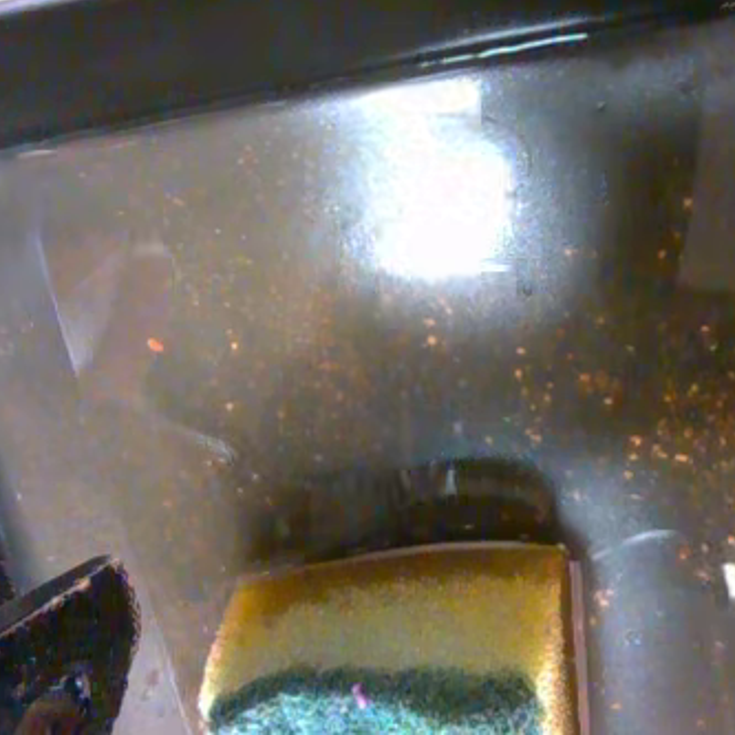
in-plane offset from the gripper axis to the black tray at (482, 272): 1 millimeter to the right, 36 millimeters up
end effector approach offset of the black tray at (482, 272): 28 millimeters
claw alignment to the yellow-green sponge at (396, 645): 11 millimeters to the left, 10 millimeters down
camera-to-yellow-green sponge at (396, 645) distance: 99 millimeters
